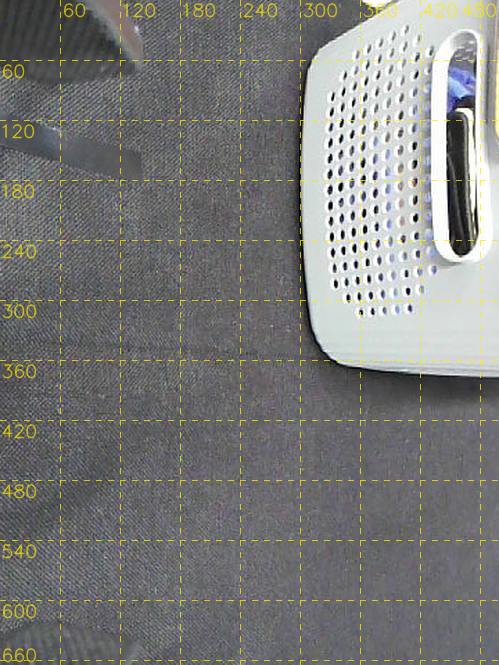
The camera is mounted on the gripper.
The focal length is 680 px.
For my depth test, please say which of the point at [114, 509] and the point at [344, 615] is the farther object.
the point at [344, 615]
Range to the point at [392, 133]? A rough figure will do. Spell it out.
forty centimetres
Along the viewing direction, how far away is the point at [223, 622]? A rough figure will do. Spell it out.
forty-one centimetres
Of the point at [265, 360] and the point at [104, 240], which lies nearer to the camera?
the point at [104, 240]
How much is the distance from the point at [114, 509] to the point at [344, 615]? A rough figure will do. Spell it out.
twenty centimetres
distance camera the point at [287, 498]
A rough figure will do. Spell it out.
forty-five centimetres
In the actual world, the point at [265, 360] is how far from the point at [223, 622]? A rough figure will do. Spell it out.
sixteen centimetres
